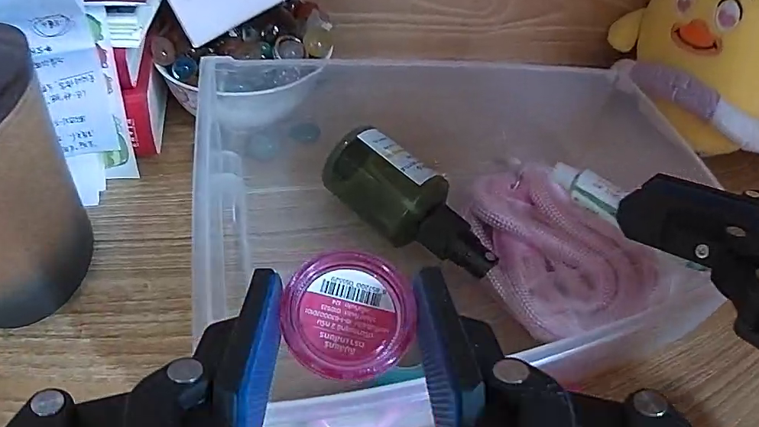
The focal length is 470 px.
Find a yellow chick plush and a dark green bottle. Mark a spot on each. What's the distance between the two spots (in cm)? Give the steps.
Yellow chick plush: pixel (713, 40), depth ≈ 27.2 cm
Dark green bottle: pixel (386, 185), depth ≈ 21.7 cm
Gap across the image ≈ 28.4 cm
Depth gap = 27.2 - 21.7 = 5.5 cm
Distance = √(gap across the image² + depth gap²) = √(28.4² + 5.5²) = 28.9 cm
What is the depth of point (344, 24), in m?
0.34
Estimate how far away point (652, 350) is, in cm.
20.2
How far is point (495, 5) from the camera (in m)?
0.35
